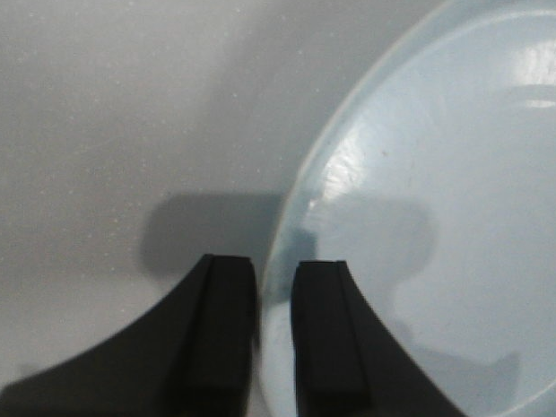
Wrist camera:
Say the depth of point x=266, y=13. Give it in centimetres. Just the number.
=> 11.5
Quick one: how much further out is point x=261, y=358 than point x=147, y=341 (centimetres)? Just the number.
=> 4.8
Of the two, point x=536, y=155 and point x=143, y=321, which one is farther back?
=> point x=536, y=155
